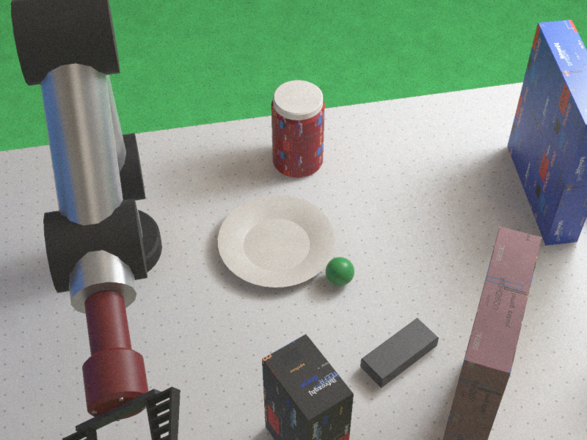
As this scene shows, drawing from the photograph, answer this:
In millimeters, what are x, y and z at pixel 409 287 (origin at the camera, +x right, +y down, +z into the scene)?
(171, 100, 1396)

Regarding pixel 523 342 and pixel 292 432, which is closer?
pixel 292 432

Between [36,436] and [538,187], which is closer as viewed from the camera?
[36,436]

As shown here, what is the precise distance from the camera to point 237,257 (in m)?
1.419

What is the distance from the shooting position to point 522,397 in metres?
1.281

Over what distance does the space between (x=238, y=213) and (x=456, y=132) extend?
0.406 metres

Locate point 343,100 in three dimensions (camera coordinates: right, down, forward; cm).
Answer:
(15.7, -37.4, 295.7)

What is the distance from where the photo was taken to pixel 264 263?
4.659 ft

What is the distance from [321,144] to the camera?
1.500 m

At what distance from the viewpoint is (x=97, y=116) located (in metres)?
1.026

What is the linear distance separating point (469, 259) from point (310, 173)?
292mm

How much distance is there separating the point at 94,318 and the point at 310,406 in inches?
10.47

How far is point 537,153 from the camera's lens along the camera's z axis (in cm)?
143.7

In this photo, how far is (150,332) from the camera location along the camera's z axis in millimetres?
1348

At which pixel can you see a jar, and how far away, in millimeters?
[298,128], 1441 millimeters

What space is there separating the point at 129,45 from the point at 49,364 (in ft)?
6.499

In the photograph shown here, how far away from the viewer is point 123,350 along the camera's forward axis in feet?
3.189

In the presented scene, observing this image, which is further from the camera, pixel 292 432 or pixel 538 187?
pixel 538 187
